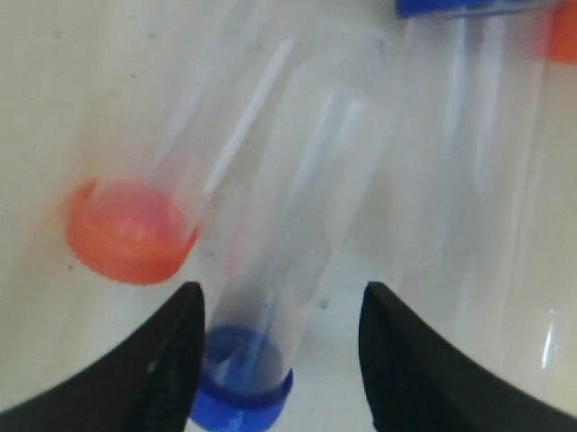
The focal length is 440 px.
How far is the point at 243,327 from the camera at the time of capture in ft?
0.47

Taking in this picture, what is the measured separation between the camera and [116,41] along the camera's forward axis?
0.386ft

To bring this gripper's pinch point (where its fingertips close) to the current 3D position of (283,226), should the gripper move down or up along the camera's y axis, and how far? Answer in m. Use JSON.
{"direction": "up", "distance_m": 0.023}

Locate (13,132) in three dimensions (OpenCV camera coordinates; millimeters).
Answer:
(-78, -18, 129)

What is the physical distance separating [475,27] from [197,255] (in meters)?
0.10

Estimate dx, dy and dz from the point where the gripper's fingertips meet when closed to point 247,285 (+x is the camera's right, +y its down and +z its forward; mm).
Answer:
(-12, -4, 20)

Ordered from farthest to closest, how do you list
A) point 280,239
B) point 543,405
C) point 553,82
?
point 280,239 > point 553,82 > point 543,405

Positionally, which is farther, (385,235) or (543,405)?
(385,235)

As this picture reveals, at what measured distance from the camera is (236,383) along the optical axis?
12.5 centimetres

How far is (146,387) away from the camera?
0.229ft

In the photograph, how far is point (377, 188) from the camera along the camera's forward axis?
0.410 ft

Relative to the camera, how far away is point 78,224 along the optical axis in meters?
0.13

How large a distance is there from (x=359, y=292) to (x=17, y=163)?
109 millimetres

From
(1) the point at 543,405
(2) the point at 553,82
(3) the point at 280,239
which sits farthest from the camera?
(3) the point at 280,239

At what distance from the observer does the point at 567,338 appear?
0.13 meters

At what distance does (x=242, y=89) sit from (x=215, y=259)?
5.3 cm

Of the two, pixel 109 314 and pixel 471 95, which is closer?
pixel 471 95

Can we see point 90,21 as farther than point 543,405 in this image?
Yes

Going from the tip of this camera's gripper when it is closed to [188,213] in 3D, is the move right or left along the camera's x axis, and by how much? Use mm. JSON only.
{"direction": "left", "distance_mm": 29}

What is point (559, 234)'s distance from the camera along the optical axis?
0.12 metres

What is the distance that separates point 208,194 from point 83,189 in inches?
1.45

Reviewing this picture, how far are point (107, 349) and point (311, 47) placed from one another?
12.0cm

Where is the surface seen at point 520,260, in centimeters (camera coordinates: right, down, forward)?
(6.6, 1.8, 12.6)

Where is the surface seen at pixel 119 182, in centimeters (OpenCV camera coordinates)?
(-4.9, -0.4, 13.1)

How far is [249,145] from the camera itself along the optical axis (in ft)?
0.41

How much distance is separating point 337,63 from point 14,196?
0.339ft

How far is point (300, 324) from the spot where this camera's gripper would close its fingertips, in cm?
2.5
